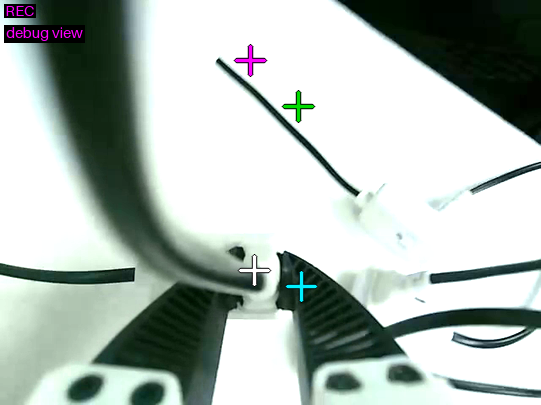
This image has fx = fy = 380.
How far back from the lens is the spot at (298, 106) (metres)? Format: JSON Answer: {"result_m": 0.265}
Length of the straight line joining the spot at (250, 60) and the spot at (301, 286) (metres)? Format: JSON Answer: {"result_m": 0.206}
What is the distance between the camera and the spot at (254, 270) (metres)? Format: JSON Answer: {"result_m": 0.115}
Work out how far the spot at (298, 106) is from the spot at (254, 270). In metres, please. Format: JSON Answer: {"result_m": 0.174}
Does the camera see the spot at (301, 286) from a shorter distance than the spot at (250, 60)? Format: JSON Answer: {"result": true}
